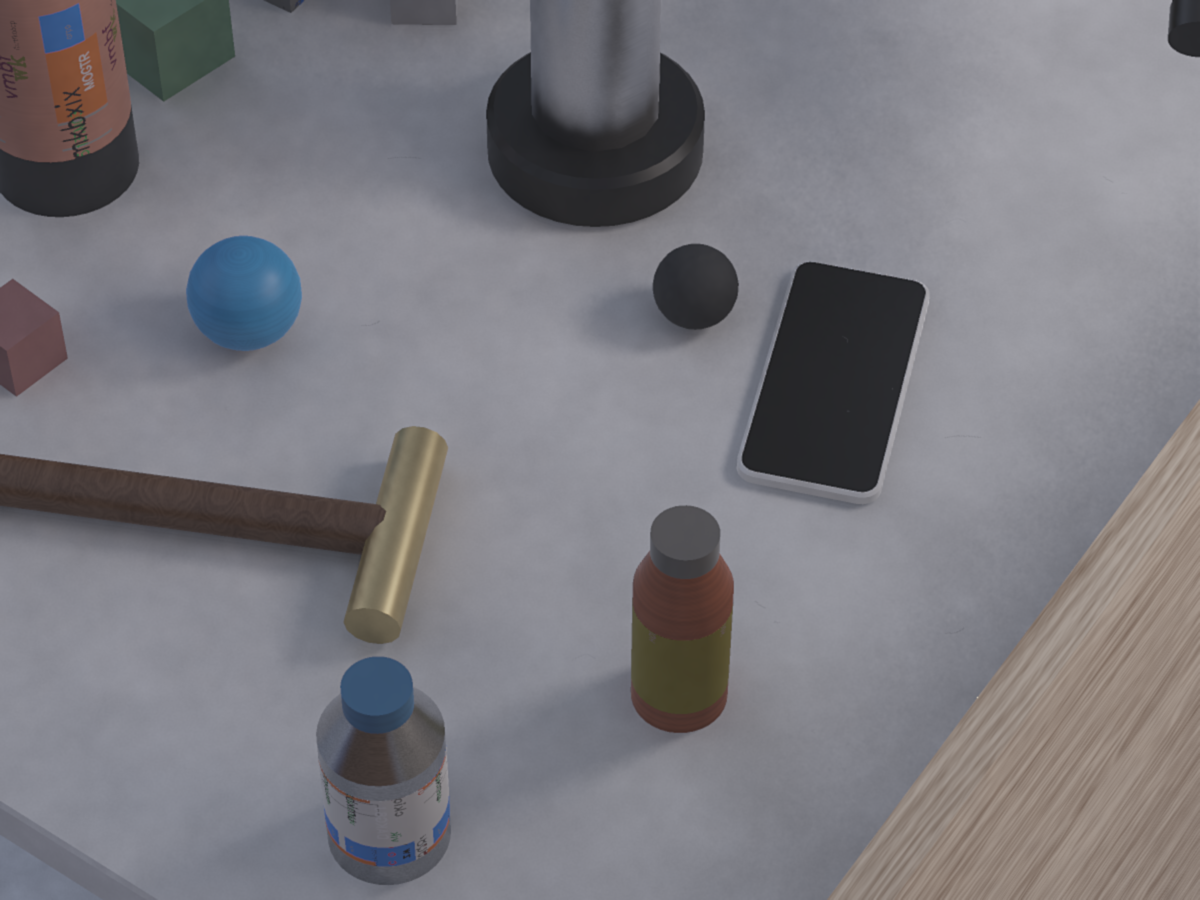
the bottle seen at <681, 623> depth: 135 cm.
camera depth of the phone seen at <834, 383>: 154 cm.
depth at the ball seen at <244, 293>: 152 cm.
